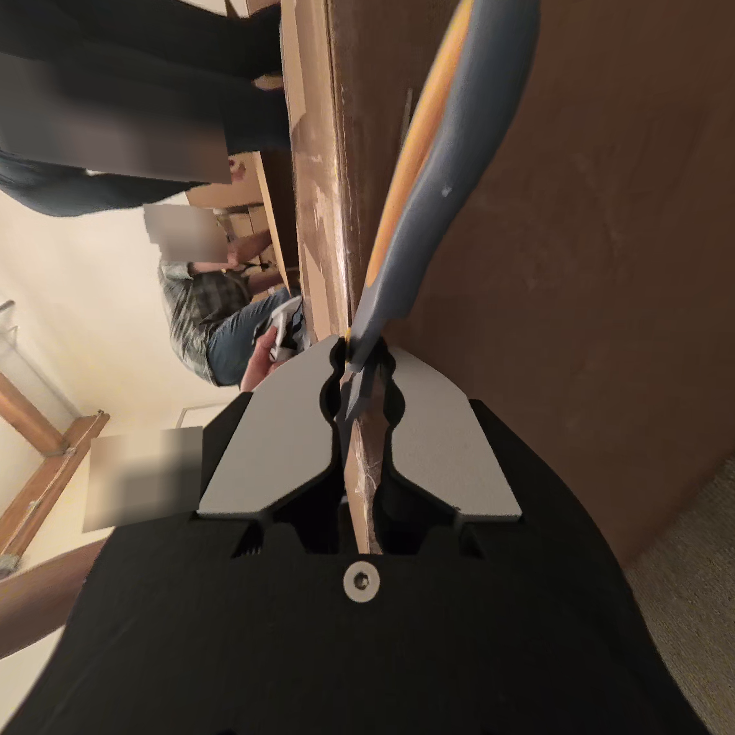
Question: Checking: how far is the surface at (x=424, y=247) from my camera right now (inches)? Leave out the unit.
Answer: 3.1

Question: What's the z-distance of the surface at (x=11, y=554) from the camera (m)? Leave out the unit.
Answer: 2.365

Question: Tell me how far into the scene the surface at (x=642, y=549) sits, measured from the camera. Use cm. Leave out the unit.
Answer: 42.0

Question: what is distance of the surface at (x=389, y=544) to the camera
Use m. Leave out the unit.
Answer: 0.179

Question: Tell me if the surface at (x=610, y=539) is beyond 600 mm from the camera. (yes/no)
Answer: no

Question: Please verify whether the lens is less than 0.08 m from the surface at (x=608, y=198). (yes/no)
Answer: no

